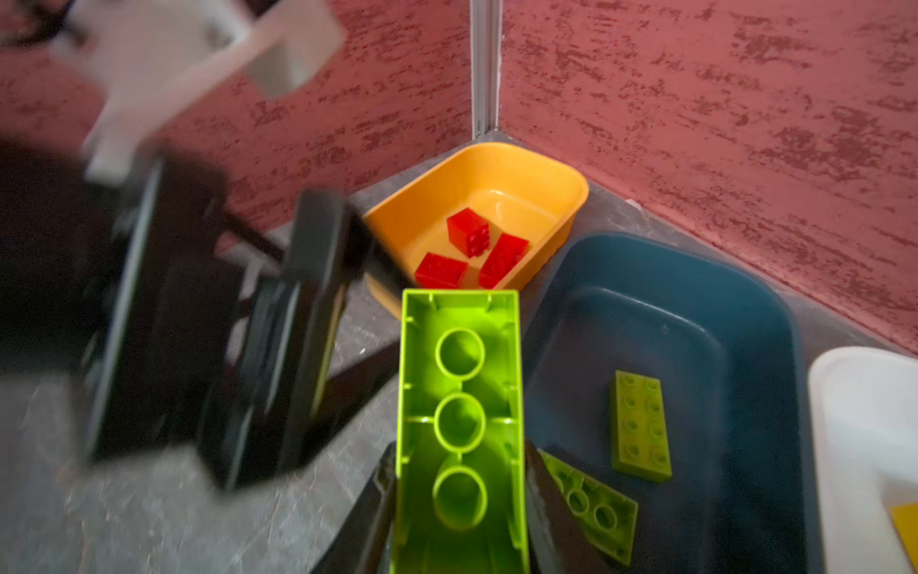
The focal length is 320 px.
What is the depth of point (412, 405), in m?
0.087
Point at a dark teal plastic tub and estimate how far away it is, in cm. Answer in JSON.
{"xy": [648, 309], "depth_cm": 30.6}
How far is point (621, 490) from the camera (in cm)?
22.0
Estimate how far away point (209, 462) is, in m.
0.076
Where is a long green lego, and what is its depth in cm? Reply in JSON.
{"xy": [639, 421], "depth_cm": 22.9}
